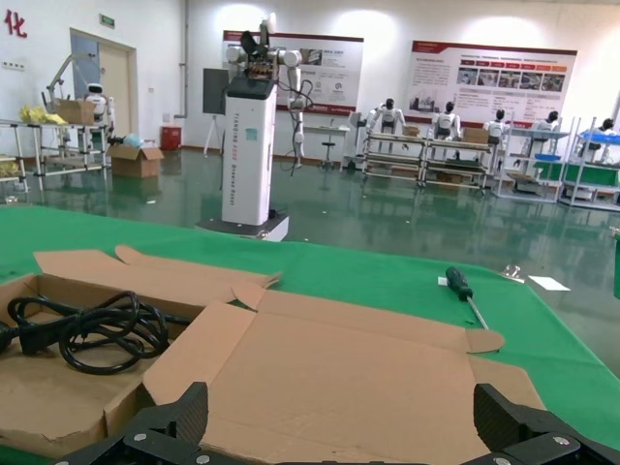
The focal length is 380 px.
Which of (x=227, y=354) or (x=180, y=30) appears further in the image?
(x=180, y=30)

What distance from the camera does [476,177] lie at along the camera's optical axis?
242.94 inches

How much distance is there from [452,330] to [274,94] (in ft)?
7.707

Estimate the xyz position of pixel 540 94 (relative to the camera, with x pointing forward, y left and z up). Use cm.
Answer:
(595.3, -361.2, 222.7)

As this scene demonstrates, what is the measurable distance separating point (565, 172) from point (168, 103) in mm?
6619

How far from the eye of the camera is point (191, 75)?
6.854 meters

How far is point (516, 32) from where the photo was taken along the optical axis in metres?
5.841

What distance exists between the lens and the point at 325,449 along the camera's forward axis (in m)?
0.268

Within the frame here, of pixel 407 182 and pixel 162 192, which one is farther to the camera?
pixel 407 182

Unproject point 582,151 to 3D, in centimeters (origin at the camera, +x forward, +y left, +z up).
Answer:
(528.3, -380.8, 117.2)

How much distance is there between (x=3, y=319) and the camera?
1.413 feet

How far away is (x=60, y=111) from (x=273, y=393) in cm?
539.9

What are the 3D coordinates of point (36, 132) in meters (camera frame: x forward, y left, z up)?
(4.142, 3.045, 1.133)

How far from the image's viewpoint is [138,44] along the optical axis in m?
6.139

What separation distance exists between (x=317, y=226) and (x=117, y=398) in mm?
3460

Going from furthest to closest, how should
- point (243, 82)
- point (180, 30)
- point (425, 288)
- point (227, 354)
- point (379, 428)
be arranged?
point (180, 30), point (243, 82), point (425, 288), point (227, 354), point (379, 428)

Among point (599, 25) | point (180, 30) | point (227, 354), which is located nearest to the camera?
point (227, 354)

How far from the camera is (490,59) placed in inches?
234.99

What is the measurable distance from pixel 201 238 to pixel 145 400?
0.516 m

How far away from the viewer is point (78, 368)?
0.379 m

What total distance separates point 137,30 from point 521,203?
258.92 inches

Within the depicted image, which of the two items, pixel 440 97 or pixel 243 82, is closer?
pixel 243 82

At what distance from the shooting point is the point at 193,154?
717.2cm
